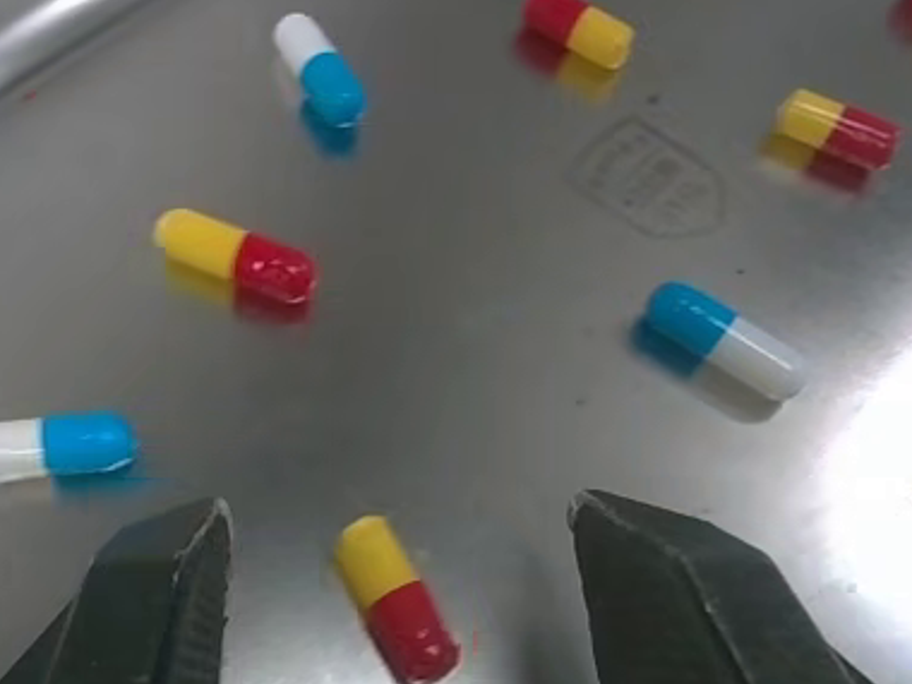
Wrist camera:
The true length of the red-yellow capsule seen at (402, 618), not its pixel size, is 0.8 inches.
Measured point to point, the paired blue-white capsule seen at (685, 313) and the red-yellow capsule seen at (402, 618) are 2.3 inches apart.
